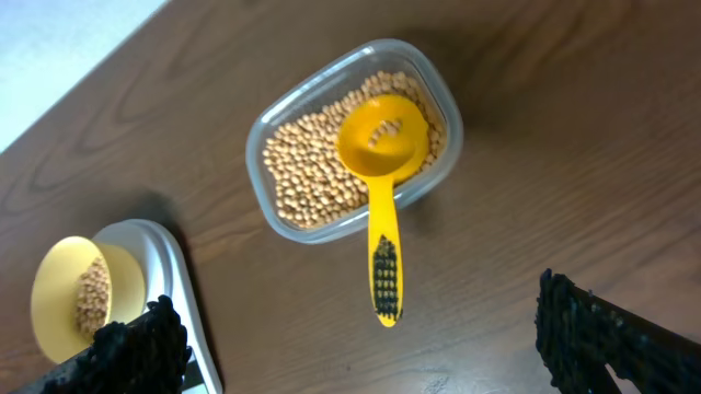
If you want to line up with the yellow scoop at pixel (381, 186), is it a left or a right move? right
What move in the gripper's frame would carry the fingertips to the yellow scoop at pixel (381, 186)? 22 mm to the right, 23 mm down, 148 mm forward
